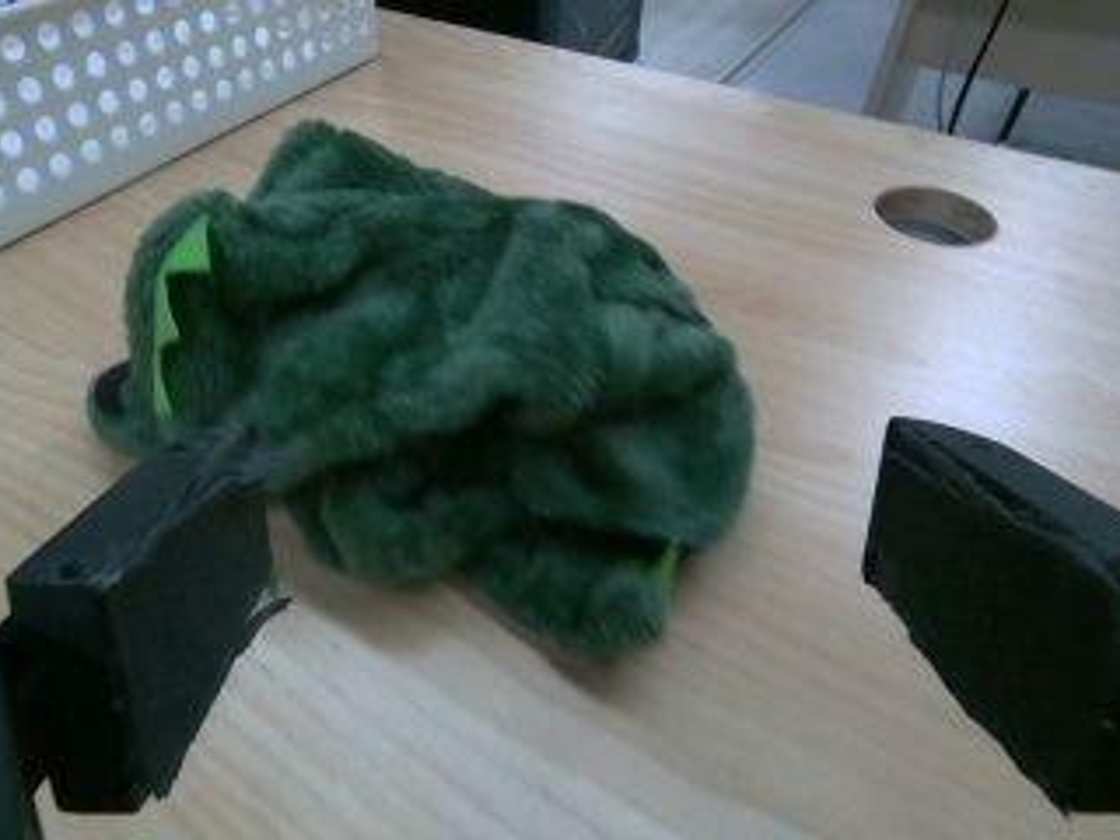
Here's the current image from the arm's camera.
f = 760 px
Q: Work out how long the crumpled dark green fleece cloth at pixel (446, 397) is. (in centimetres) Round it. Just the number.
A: 17
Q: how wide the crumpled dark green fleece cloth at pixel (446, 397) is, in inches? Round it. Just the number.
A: 4
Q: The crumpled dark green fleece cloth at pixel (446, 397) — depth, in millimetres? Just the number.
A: 182
